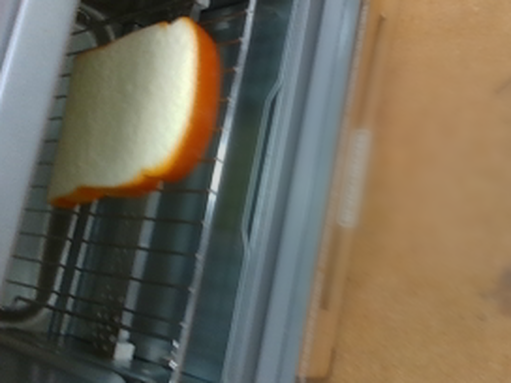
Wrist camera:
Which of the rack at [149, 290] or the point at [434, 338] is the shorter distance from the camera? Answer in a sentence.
The point at [434, 338] is nearer the lens.
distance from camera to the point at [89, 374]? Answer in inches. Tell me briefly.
About 12.6 in from the camera.
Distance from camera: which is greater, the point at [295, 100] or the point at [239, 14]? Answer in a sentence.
I think the point at [239, 14].
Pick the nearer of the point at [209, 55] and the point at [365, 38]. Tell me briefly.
The point at [209, 55], by the look of it.
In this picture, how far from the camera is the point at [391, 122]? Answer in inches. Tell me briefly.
Roughly 15.9 in.
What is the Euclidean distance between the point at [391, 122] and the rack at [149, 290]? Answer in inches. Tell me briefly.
roughly 8.3 in
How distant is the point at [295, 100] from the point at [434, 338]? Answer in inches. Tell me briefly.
Estimated: 6.6 in.
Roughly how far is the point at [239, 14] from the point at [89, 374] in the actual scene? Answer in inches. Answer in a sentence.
They're about 10.7 in apart.
